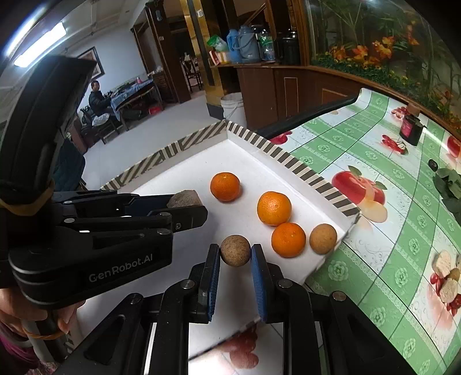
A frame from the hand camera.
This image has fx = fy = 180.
In three-dimensional space, how far apart are the small brown round fruit at 236,251 and the orange at 274,206? Tell me briefly. Estimated: 6.0 centimeters.
In the real world, how wide is the orange at 274,206? Tell me briefly. Somewhere near 3.1 centimeters.
The small brown round fruit at 236,251 width? Tell me briefly. About 2.0 centimeters across.
Okay, the small brown round fruit at 236,251 versus the orange at 274,206: which one's closer to the camera? Tell me briefly. The small brown round fruit, it seems.
